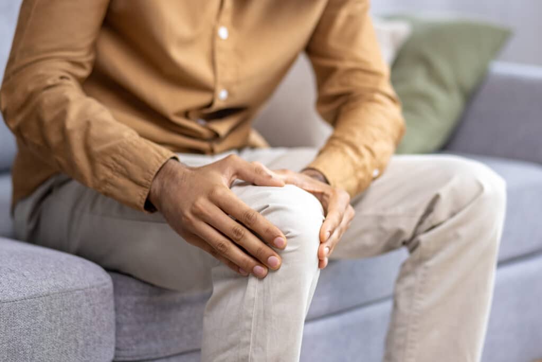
[request] Next: point (512, 199) or the green throw pillow, which is closer to the camera? Answer in JSON.
[reply] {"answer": "point (512, 199)"}
[request] Report the point-to-point distance between the green throw pillow near (441, 75) and point (278, 244). Report lengths in meters. Answer in JSON.
[reply] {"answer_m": 1.24}
[request] Compare the depth of point (125, 273) and point (278, 244); which is closer to the camera? Answer in JSON.
[reply] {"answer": "point (278, 244)"}
[request] I'd like the distance from the camera to point (371, 168). Report lengths in meters. Answer in JSON.
[reply] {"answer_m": 1.65}
